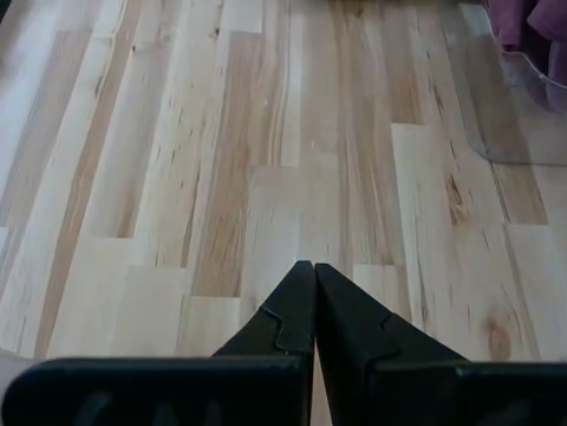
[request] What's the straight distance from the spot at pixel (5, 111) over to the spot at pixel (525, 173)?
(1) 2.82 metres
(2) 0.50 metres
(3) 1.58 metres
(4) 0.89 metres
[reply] 2
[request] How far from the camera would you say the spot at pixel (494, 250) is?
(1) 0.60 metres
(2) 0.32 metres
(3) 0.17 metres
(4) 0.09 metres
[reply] 2
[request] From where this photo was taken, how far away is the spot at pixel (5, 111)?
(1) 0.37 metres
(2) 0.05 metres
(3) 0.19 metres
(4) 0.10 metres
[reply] 1
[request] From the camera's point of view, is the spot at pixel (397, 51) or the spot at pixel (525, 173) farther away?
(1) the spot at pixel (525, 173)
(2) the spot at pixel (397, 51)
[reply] 2
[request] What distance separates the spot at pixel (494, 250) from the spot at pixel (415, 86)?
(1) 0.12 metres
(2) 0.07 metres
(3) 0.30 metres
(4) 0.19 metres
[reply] 4
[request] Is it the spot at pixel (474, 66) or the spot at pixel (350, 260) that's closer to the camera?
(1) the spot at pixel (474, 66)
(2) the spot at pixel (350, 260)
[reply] 2
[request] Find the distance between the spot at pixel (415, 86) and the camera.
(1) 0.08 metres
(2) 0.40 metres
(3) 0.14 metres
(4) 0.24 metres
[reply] 2
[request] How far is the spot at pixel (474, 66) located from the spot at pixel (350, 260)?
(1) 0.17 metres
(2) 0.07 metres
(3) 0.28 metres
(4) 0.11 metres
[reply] 3
